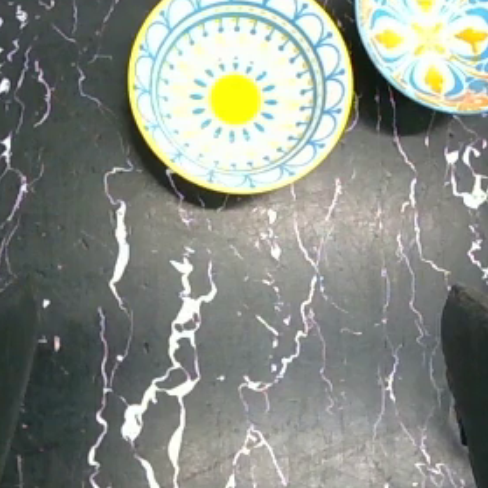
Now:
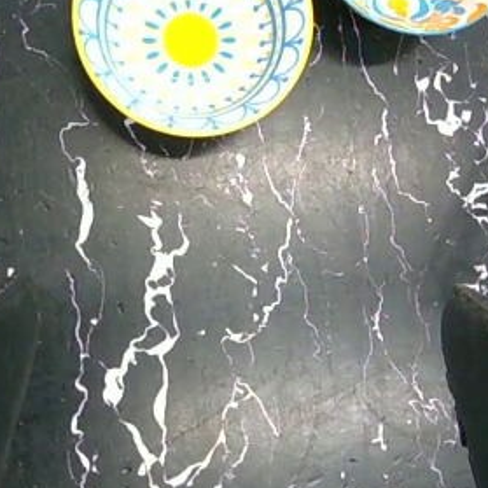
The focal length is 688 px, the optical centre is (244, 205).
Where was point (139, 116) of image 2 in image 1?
[180, 169]
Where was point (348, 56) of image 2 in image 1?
[383, 126]
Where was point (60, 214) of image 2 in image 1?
[97, 253]
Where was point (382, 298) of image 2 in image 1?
[397, 360]
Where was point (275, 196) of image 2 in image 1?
[302, 253]
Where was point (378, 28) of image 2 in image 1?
[413, 103]
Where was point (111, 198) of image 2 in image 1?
[146, 242]
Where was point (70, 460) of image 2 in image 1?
out of view
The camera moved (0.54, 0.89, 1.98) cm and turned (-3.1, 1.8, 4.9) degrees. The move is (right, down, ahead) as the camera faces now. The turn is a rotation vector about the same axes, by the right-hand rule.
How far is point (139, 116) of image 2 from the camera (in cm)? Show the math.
In image 1: (180, 169)
Lens distortion: small
Without the rotation = (180, 169) rotated by (3.1, -1.8, -4.9) degrees = (153, 138)
Disparity in y = 138 - 116 = 22 px
Pixels from centre = 138 - 205 = -67 px
Depth = (focal length * move down - pixels from centre * move ahead) / disparity = (688 * 0.89 - (-67) * 1.98) / 22 = (612.32 - (-132.66)) / 22 = 744.98 / 22 = 33.9 cm
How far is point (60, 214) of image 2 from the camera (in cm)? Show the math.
In image 1: (97, 253)
Lens distortion: small
Without the rotation = (97, 253) rotated by (3.1, -1.8, -4.9) degrees = (78, 229)
Disparity in x = 78 - 60 = 18 px
Pixels from centre = 78 - 244 = -166 px
Depth = (focal length * move right - pixels from centre * move ahead) / disparity = (688 * 0.54 - (-166) * 1.98) / 18 = (371.52 - (-328.68)) / 18 = 700.2 / 18 = 38.9 cm
